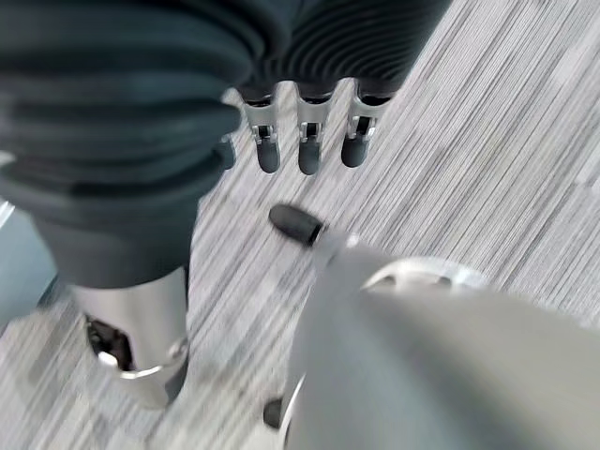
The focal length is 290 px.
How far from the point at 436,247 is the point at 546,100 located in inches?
13.22

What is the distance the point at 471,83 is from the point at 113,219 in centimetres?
68.8

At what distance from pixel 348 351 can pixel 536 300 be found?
630 mm

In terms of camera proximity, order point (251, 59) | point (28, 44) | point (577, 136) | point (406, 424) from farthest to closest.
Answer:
point (577, 136), point (406, 424), point (251, 59), point (28, 44)

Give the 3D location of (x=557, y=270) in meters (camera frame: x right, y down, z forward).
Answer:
(0.516, 0.060, 0.554)

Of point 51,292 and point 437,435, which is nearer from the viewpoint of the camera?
point 437,435

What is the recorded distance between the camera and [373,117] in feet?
0.48

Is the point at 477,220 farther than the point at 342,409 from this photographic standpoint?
Yes

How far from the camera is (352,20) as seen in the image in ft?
0.23

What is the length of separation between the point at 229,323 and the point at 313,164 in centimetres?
48.4

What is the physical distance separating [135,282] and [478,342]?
120 millimetres

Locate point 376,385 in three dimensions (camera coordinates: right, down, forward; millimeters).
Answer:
(33, 54, 108)

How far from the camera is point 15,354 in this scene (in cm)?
65.0

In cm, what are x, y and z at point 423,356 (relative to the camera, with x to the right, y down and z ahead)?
(5.2, 4.4, 11.1)

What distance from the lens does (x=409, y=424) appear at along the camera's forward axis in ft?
0.29

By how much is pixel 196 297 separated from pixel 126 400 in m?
0.27

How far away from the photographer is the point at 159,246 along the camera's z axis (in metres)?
0.07

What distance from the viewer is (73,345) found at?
0.63 meters

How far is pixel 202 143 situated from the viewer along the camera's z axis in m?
0.06

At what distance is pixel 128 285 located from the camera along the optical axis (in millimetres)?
65

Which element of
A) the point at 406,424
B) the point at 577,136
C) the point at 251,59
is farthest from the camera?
the point at 577,136

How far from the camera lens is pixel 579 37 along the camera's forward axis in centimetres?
53.0

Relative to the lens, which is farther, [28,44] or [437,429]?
[437,429]
